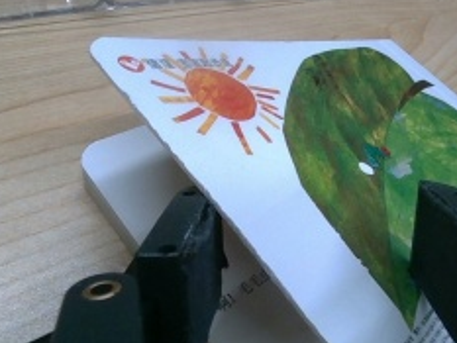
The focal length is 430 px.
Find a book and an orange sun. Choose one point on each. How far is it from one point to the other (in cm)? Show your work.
Book: pixel (306, 128), depth ~ 12.8 cm
Orange sun: pixel (232, 100), depth ~ 11.8 cm
Gap across the image ~ 2.2 cm
Depth gap = 12.8 - 11.8 = 1.0 cm
Total distance = sqrt(gap across the image**2 + depth gap**2) = sqrt(2.2**2 + 1.0**2) = 2.4 cm
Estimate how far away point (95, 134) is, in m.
0.154
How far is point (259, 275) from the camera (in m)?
0.121
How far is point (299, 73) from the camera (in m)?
0.158
